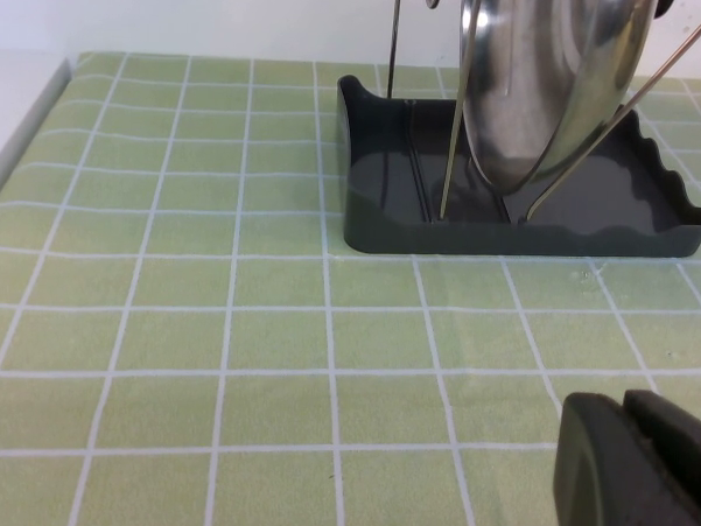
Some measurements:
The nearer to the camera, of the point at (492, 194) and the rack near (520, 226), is the rack near (520, 226).
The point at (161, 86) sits 542 millimetres from the camera.
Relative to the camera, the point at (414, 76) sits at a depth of 580 millimetres.
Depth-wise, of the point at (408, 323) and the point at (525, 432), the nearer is the point at (525, 432).
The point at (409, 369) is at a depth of 331 millimetres.
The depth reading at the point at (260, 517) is 268 millimetres.
